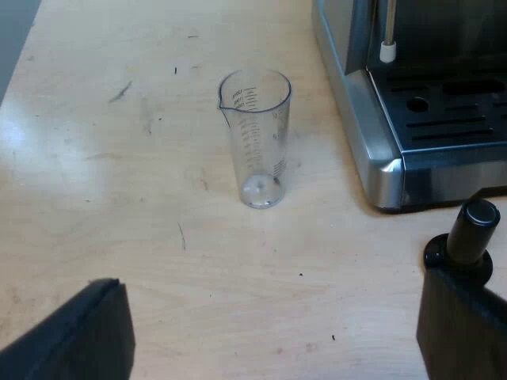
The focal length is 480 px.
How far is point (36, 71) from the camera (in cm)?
55.4
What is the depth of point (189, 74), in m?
0.541
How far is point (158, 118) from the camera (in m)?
0.495
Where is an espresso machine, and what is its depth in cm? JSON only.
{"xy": [416, 67], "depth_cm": 44.2}
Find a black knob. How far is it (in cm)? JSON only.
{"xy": [478, 219], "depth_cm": 31.4}
